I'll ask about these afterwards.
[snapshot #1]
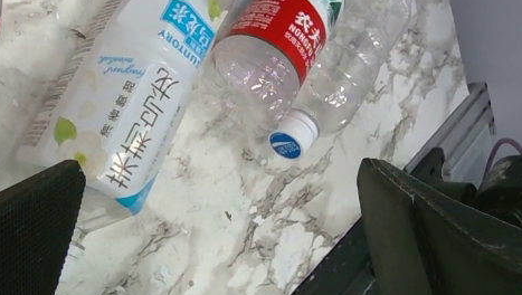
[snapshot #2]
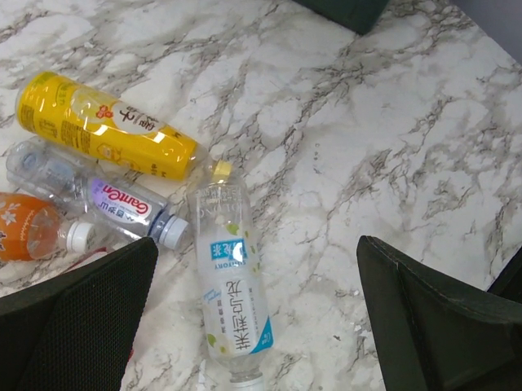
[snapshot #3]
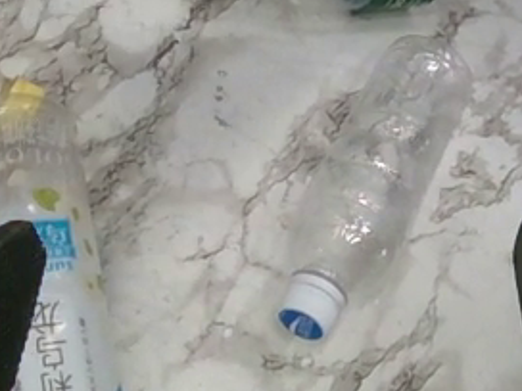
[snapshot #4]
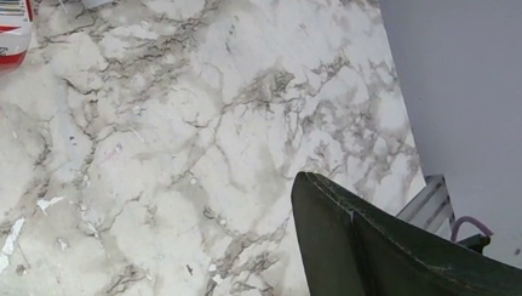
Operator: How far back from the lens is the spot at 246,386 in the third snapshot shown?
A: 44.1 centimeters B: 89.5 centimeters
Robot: A: 44.1 centimeters
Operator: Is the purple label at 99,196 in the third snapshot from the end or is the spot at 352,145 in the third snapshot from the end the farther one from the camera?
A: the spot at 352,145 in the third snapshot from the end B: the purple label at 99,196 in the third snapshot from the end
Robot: A: the spot at 352,145 in the third snapshot from the end
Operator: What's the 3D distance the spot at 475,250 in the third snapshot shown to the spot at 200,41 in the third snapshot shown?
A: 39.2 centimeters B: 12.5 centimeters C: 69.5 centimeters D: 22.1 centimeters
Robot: D: 22.1 centimeters
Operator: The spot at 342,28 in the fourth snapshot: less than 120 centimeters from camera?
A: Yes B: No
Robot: A: Yes
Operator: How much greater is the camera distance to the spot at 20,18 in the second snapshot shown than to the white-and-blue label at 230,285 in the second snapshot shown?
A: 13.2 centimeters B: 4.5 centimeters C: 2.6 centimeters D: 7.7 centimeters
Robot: A: 13.2 centimeters
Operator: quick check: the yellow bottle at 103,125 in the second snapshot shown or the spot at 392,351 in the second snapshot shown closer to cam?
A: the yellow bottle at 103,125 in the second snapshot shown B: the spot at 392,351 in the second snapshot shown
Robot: B: the spot at 392,351 in the second snapshot shown
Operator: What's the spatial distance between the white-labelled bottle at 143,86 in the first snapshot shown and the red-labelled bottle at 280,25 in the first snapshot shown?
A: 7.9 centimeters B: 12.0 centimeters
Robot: B: 12.0 centimeters
